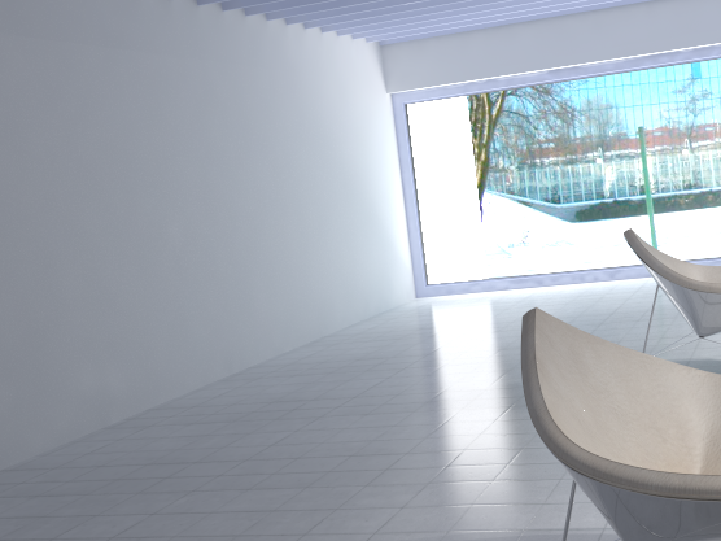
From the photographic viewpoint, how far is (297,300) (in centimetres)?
879

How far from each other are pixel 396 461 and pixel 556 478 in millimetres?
809

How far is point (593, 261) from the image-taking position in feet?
40.4

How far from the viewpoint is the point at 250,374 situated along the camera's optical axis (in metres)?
7.62

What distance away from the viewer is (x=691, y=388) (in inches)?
117

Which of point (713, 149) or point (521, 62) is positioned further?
point (713, 149)

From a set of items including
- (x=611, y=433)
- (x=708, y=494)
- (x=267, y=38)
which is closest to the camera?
(x=708, y=494)

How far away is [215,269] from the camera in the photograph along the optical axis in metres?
7.66

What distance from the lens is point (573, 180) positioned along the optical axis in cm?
1229

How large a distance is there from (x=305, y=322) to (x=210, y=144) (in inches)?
69.3

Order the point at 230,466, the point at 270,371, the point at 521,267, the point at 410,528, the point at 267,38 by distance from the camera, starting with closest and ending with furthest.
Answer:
the point at 410,528, the point at 230,466, the point at 270,371, the point at 267,38, the point at 521,267

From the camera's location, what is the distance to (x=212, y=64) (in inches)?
310

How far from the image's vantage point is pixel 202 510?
4.29 meters

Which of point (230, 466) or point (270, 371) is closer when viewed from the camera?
point (230, 466)

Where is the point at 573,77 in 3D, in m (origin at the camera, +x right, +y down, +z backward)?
(1.96, -1.78, -10.56)

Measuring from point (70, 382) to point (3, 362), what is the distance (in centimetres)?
53

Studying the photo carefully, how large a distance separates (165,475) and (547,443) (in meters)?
2.83

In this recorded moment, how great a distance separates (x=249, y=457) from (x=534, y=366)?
264 cm

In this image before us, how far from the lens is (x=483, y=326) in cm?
854

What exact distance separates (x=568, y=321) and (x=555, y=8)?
322cm

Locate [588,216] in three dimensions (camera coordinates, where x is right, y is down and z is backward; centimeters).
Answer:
(245, -59, -1228)

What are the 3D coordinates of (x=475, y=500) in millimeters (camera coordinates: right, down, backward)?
(397, 794, -3940)
